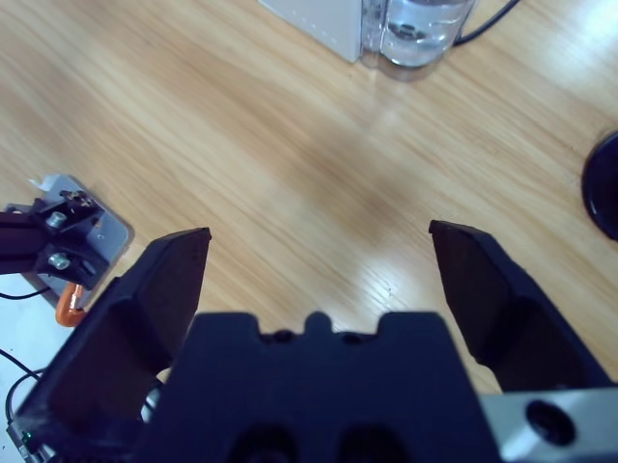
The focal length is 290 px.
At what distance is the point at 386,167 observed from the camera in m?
0.276

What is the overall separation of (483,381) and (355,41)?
0.321 metres

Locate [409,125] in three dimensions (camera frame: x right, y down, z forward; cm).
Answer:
(8.9, -11.4, 27.4)

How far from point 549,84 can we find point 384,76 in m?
0.151

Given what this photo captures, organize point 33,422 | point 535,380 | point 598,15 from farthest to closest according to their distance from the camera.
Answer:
point 598,15 > point 535,380 > point 33,422

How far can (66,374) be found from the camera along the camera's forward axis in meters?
0.054

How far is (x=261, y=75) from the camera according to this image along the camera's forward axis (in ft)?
0.953

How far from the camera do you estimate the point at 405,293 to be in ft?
0.899

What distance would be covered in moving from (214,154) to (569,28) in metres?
0.362

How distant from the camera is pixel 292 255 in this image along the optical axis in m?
0.286

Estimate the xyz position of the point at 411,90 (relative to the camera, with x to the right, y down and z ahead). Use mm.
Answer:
(90, -148, 273)

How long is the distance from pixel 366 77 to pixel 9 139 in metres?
0.419

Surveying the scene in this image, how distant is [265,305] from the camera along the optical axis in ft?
0.950

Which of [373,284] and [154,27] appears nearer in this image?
[373,284]

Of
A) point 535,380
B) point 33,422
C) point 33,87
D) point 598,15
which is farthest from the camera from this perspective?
point 33,87

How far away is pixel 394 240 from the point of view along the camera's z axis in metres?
0.275

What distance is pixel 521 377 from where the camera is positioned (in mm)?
73

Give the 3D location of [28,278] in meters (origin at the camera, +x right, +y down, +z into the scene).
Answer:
(-0.338, 0.039, 0.327)

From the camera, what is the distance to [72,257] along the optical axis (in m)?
0.290

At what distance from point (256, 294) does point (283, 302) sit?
0.095ft

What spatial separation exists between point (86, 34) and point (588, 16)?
0.525 m

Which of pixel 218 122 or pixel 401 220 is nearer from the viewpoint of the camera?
pixel 401 220
